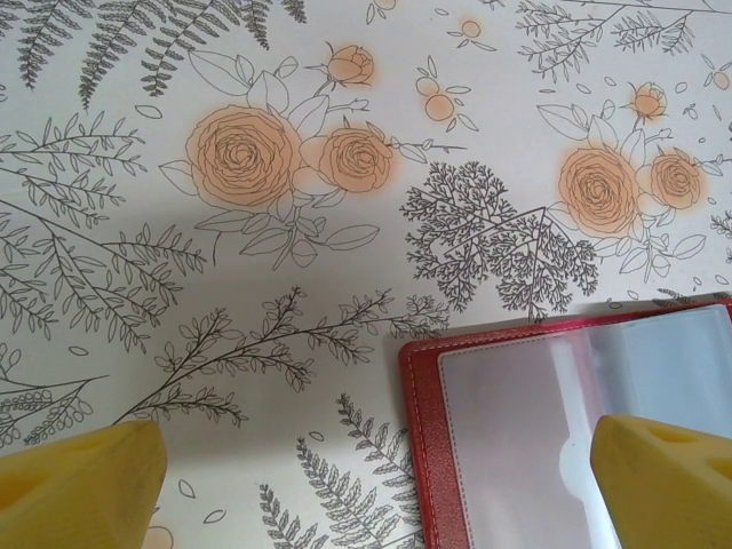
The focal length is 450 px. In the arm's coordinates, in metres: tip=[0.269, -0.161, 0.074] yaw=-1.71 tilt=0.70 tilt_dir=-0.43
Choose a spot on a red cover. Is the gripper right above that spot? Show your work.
Red cover: pixel (443, 519)
Going straight down, the gripper lands at: (335, 413)
Error right in the image ≈ 0.036 m
Error up in the image ≈ -0.036 m
Image right, in the arm's axes = (cos(yaw), sin(yaw)) = (cos(-1.71), sin(-1.71)) = (-0.139, -0.990)
Image up, in the arm's axes = (-sin(yaw), cos(yaw)) = (0.990, -0.139)
Move = error right * image right + error up * image up = 0.036 * (-0.139, -0.990) + (-0.036) * (0.990, -0.139) = (-0.041, -0.031) m
Target = tip + move = (0.269, -0.161) + (-0.041, -0.031) = (0.228, -0.192) m
Length of the move = sqrt((-0.041)^2 + (-0.031)^2) = 0.051 m
Lined up (within 0.02 m)? 0.051 >= 0.02, so no
